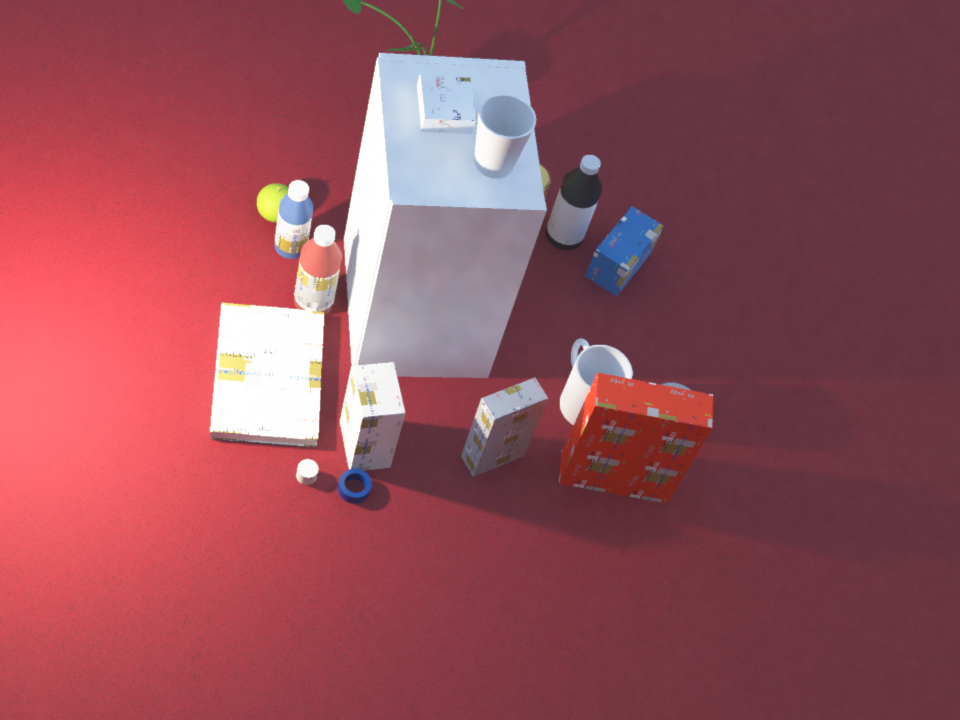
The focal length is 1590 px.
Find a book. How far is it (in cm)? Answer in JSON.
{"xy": [268, 375], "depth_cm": 235.3}
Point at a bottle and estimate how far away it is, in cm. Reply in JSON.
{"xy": [318, 272], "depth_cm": 235.3}
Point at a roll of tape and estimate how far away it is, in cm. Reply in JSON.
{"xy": [354, 476], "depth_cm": 230.2}
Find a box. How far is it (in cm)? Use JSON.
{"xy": [372, 416], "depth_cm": 219.0}
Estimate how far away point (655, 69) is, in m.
2.880
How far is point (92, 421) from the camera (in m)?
2.283
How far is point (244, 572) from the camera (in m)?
2.199
